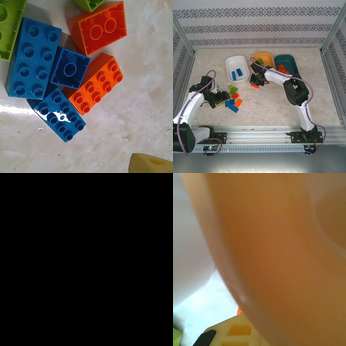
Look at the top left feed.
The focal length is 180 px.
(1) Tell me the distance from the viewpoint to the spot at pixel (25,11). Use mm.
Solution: 142 millimeters
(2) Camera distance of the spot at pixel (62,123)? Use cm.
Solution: 18.0 centimeters
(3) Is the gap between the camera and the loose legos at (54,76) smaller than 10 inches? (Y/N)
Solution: Y
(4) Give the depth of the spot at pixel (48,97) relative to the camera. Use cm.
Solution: 16.1 centimeters
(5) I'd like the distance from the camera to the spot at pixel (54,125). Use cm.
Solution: 17.7 centimeters
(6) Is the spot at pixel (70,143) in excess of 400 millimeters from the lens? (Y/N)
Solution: N
